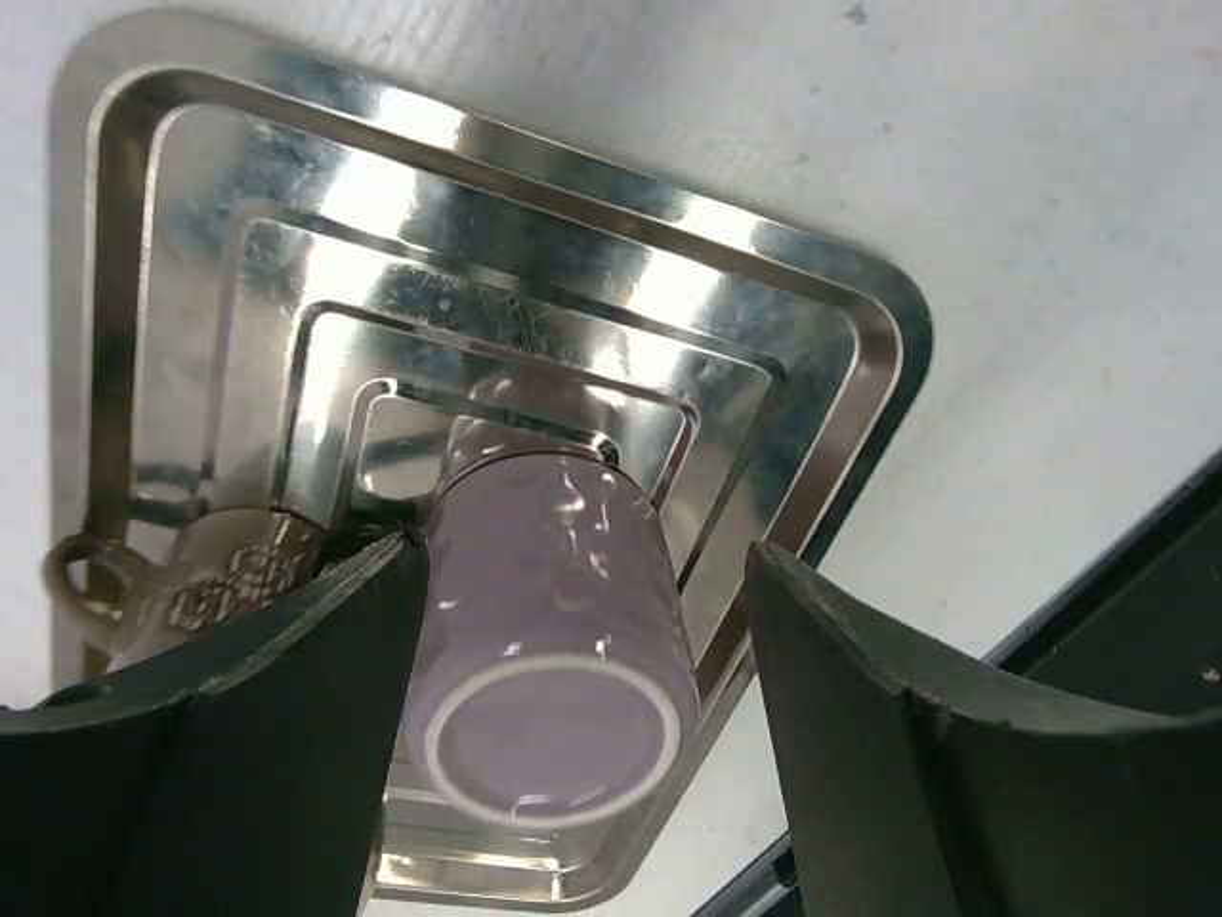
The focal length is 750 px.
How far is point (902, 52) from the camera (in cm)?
20.8
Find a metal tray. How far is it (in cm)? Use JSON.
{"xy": [325, 266], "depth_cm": 22.2}
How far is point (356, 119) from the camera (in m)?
0.196
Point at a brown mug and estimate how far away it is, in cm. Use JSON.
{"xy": [235, 558], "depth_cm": 23.9}
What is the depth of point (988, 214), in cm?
23.3
